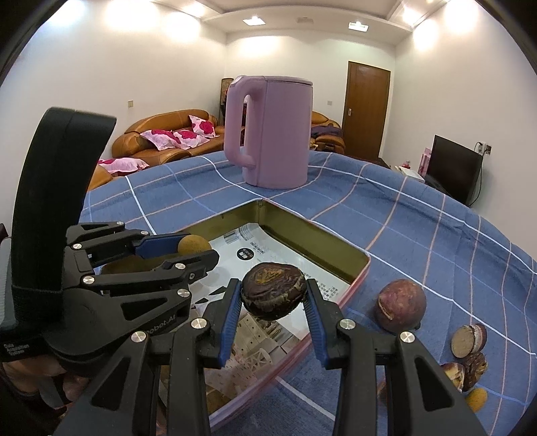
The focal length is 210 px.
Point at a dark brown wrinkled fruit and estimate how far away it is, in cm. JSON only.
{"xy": [273, 289], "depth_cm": 10.0}
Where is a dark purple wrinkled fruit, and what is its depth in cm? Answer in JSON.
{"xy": [401, 303], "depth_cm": 13.3}
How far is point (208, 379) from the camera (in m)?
0.12
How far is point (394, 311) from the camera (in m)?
0.13
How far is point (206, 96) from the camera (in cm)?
324.1
